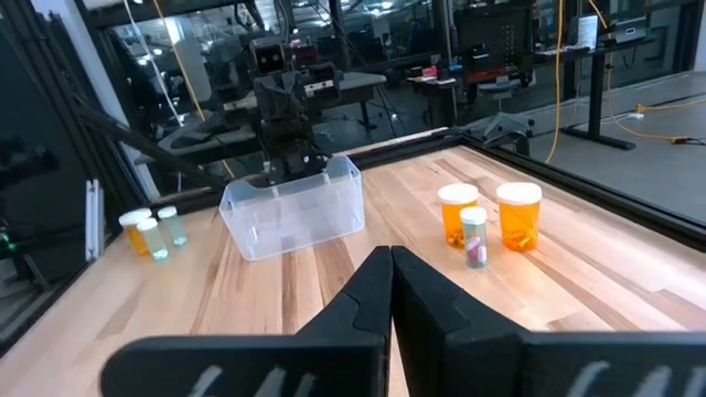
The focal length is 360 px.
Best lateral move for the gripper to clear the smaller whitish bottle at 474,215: left.
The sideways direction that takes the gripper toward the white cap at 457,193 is right.
